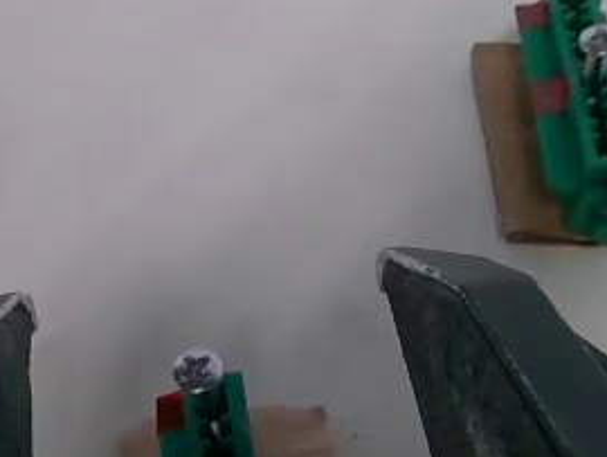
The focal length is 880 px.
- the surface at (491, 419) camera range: 8.0 cm
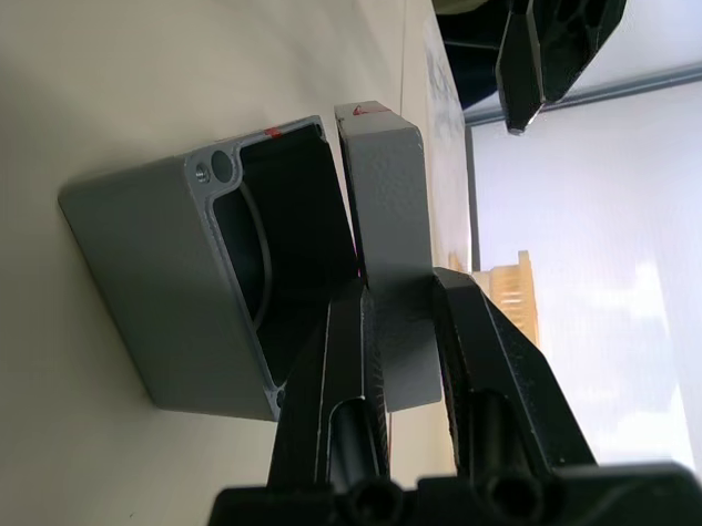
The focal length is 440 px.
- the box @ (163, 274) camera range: 10.1 cm
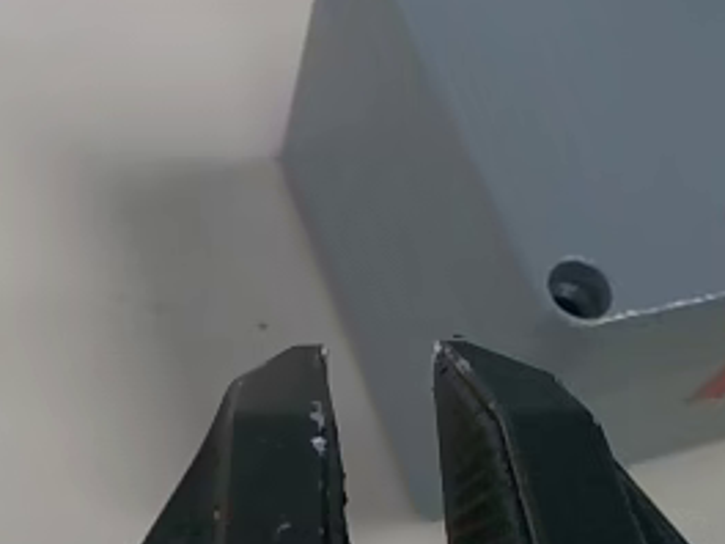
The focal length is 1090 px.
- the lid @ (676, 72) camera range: 14.9 cm
